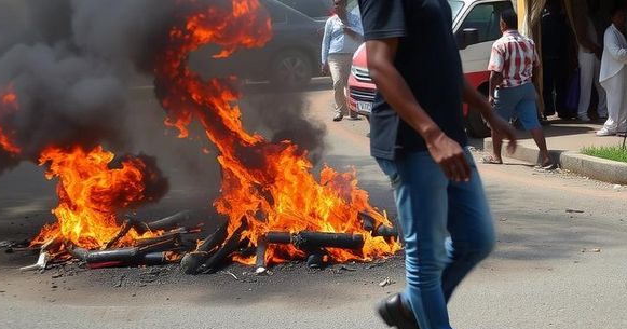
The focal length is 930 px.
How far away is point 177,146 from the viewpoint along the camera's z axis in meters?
7.60

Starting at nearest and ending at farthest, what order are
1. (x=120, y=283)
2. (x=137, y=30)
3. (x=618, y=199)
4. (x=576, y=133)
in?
(x=120, y=283)
(x=137, y=30)
(x=618, y=199)
(x=576, y=133)

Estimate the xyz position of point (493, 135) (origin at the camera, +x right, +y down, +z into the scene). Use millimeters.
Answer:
(754, -121, 3842)

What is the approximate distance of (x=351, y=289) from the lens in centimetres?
507

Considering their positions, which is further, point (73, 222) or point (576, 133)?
point (576, 133)

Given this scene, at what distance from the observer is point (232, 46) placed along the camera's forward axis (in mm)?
6658

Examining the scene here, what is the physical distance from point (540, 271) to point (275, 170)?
6.04 feet

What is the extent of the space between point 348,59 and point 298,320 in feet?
30.8

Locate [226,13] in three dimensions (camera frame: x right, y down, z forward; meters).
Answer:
(-0.61, -1.06, 6.51)

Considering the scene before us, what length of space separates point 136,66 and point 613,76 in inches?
257

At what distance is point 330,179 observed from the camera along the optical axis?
20.5 ft

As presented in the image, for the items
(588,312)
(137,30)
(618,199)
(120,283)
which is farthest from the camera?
(618,199)

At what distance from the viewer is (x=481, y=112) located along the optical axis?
3673 mm

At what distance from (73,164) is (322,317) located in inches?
107

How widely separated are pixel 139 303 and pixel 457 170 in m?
2.46

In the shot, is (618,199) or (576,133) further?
(576,133)

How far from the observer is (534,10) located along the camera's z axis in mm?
11793

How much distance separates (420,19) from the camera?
3.16 m

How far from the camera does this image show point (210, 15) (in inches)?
256

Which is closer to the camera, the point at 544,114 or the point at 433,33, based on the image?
the point at 433,33

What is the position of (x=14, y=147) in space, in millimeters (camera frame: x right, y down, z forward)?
(-2114, -128, 6782)

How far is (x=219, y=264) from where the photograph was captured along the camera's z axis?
553 centimetres

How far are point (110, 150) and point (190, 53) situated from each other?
92 centimetres
